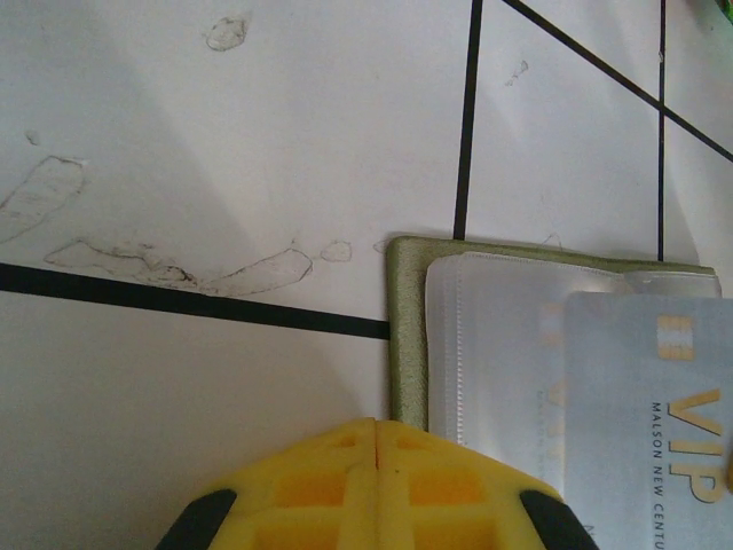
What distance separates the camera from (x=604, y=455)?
0.110 meters

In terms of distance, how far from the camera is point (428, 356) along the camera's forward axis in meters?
0.100

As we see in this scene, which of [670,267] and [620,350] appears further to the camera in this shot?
[670,267]

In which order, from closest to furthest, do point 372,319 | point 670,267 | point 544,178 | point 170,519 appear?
point 170,519 < point 372,319 < point 544,178 < point 670,267

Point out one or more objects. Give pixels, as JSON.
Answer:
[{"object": "clear pocket", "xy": [493, 345]}]

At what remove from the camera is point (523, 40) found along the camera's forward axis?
0.435 feet

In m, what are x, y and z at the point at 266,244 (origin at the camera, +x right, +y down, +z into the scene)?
(-0.019, -0.006, 0.087)

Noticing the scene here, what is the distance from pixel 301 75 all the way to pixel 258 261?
0.132 ft

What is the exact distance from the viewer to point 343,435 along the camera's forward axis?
83 mm

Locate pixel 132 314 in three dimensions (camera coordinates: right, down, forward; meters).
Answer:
(-0.038, 0.006, 0.074)

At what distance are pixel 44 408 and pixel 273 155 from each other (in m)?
0.057

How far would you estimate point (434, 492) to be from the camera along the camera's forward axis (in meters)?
0.073

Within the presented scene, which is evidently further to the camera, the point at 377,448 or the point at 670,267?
the point at 670,267

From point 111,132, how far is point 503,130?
0.096 m

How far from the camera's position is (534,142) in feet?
0.431

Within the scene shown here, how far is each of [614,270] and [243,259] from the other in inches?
4.35

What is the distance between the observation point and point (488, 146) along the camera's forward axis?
12.1cm

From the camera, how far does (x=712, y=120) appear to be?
19.9 centimetres
